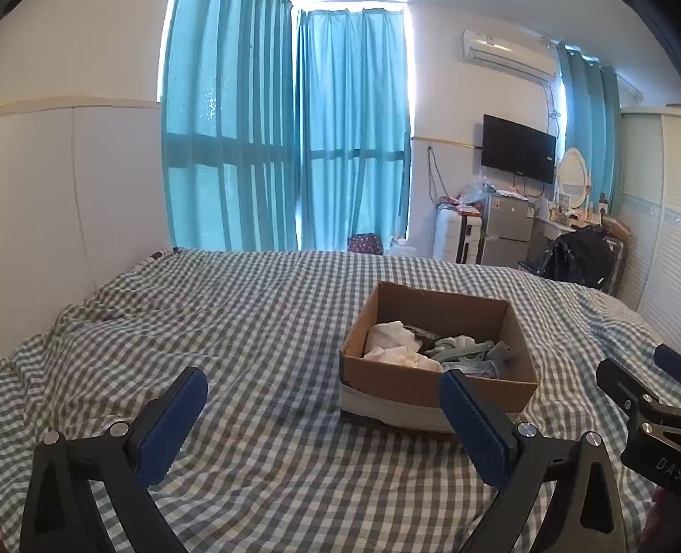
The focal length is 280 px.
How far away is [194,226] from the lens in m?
1.012

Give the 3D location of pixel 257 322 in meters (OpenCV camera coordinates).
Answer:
(-0.144, 0.079, 0.467)

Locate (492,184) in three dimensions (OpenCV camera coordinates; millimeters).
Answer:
(1249, -758, 1969)

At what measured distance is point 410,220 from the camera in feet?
7.384

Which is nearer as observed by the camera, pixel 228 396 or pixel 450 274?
pixel 228 396

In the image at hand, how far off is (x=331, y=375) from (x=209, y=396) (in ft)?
0.574

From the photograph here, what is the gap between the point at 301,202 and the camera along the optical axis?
2.329 metres

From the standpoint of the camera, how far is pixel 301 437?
0.955 feet

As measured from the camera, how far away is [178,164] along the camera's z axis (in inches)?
33.39

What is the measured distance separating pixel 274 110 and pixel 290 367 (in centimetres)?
174.5

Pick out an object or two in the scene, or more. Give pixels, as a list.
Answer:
- open cardboard box (434, 381)
- white panelled wall (60, 197)

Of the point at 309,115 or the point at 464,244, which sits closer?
the point at 464,244

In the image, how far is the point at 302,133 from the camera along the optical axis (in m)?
2.092

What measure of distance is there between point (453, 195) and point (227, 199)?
1.727m

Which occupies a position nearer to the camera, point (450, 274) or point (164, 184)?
point (450, 274)

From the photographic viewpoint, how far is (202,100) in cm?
87.9

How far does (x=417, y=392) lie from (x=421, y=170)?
7.058ft

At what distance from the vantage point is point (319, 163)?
2225 mm
